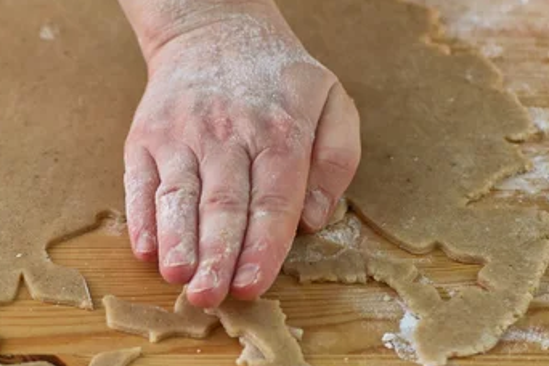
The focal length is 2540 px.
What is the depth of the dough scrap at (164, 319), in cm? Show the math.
Endpoints: (106, 319), (216, 316)
Physical size ≈ 4.2 cm
Size in pixels = √((216 - 106)² + (319 - 316)²) = 110 px
Depth = focal length · physical size / size in pixels = 2540 · 4.2 / 110 = 97.0 cm
